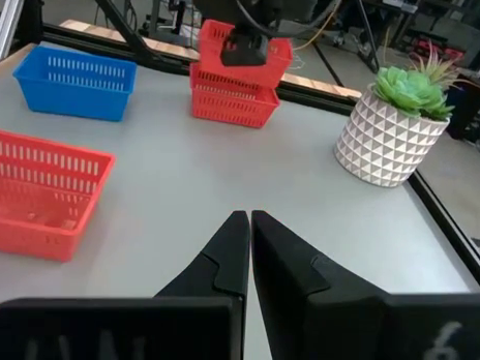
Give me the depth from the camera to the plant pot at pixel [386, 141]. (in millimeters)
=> The camera is 487 millimeters from the plant pot at pixel [386, 141].
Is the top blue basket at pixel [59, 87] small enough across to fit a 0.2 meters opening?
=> yes
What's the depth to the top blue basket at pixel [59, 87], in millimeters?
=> Looks like 443 millimeters.
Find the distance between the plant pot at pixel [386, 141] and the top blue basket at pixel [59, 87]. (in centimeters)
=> I get 46.1 centimeters.
